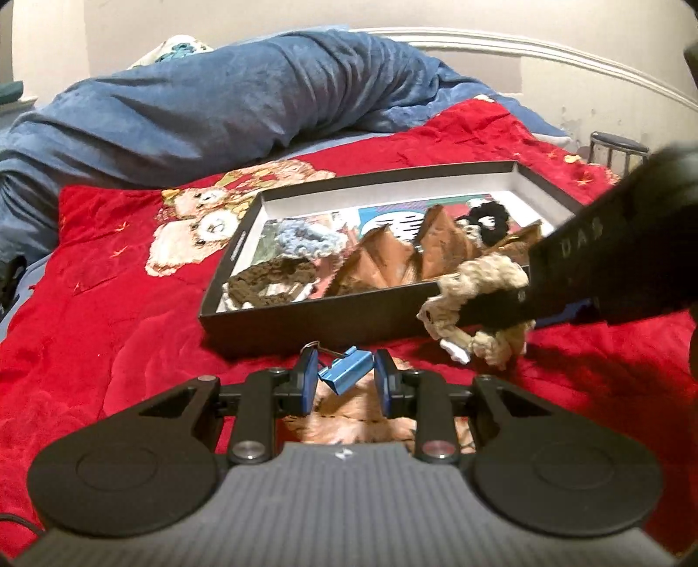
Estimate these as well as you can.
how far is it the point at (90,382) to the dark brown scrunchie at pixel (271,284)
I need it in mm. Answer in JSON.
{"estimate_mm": 167}

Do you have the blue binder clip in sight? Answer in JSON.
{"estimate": true}

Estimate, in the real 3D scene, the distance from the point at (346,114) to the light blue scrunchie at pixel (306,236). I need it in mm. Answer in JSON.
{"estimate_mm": 595}

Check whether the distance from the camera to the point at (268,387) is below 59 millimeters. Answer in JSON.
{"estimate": false}

